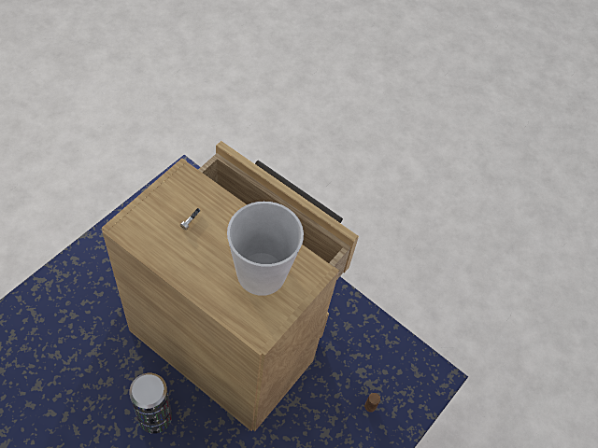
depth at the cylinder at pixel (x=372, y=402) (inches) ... 44.8
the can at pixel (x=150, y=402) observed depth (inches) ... 39.8
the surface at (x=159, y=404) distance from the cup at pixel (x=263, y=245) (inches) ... 11.5
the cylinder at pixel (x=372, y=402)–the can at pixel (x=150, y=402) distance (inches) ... 13.9
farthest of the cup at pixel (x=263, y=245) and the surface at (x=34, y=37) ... surface at (x=34, y=37)
